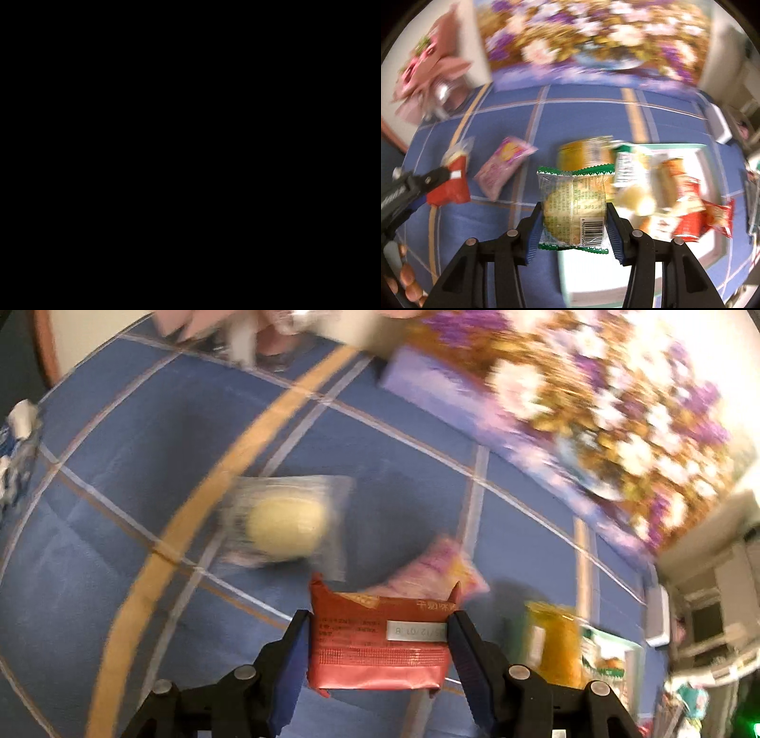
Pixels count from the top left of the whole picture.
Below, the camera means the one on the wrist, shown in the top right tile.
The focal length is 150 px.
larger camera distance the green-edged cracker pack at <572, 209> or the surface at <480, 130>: surface at <480, 130>
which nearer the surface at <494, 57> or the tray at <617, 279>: tray at <617, 279>
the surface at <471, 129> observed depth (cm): 29.4
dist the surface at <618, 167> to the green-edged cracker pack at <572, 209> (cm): 10.9
